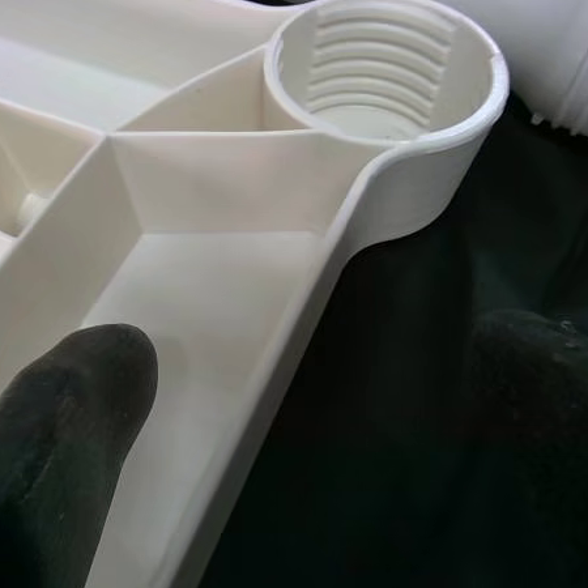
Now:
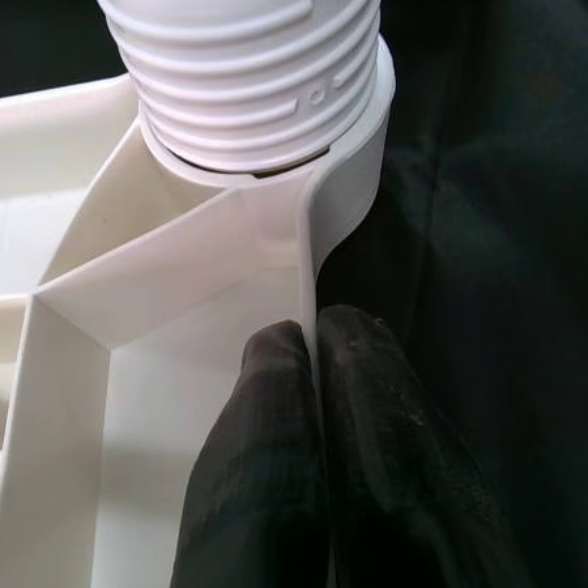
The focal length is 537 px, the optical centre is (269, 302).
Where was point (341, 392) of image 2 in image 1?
on the gripper
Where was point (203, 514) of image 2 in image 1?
on the gripper
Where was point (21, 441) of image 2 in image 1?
moved
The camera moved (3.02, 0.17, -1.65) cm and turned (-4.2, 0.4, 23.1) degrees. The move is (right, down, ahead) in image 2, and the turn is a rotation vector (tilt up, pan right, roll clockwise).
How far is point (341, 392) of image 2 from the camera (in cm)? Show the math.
Same point in image 1: it moves with the camera, so can't triangulate
Estimated depth ≈ 7.0 cm
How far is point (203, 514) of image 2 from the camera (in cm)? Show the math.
Same point in image 1: it moves with the camera, so can't triangulate
Estimated depth ≈ 6.0 cm
